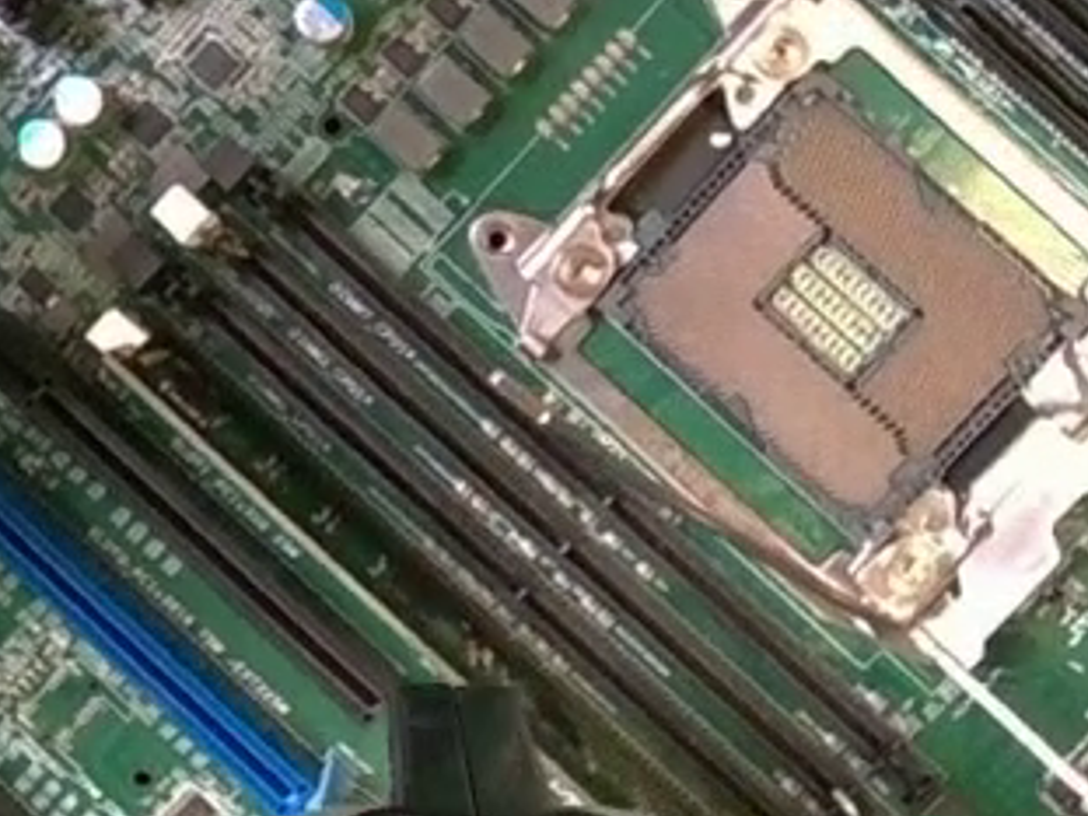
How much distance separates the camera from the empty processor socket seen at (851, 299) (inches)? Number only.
8.7
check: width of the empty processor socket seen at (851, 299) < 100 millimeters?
Yes.
